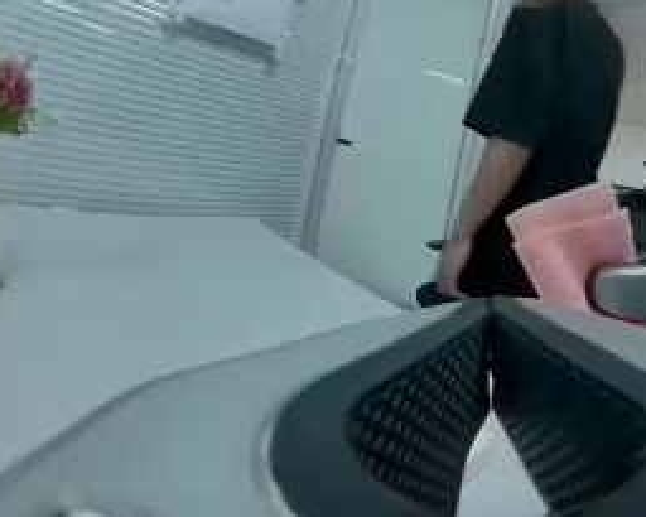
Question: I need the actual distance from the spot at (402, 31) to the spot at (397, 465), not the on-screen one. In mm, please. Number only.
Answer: 1814

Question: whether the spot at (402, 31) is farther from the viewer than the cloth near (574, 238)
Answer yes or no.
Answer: Yes

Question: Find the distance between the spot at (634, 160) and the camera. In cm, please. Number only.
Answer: 332.7

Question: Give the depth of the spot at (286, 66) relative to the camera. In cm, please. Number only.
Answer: 118.5

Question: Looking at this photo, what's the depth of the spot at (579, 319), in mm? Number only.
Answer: 87

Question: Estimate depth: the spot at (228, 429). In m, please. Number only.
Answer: 0.070

